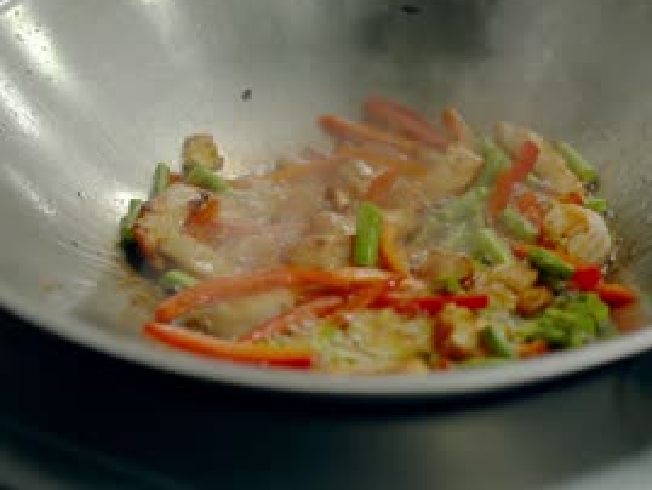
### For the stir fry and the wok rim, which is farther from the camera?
The stir fry.

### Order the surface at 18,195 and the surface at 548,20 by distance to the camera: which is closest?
The surface at 18,195.

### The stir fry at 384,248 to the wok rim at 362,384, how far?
About 0.188 m.

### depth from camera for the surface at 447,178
About 0.873 m.

